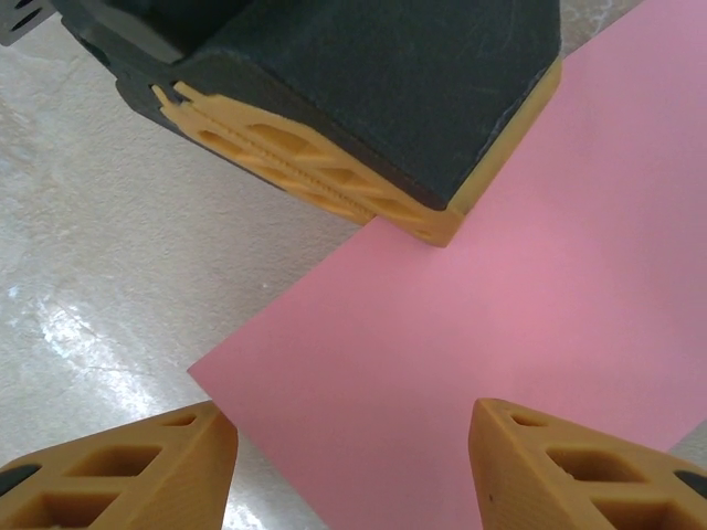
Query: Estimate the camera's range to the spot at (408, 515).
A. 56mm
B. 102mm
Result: B.
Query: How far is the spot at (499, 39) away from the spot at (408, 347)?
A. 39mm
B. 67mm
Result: B.
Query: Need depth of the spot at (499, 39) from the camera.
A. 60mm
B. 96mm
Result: A.
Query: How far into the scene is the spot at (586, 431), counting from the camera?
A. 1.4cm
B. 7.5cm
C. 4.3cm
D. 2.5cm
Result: B.
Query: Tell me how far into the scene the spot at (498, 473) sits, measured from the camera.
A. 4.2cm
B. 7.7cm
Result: B.
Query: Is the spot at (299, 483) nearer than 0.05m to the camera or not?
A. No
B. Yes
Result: A.
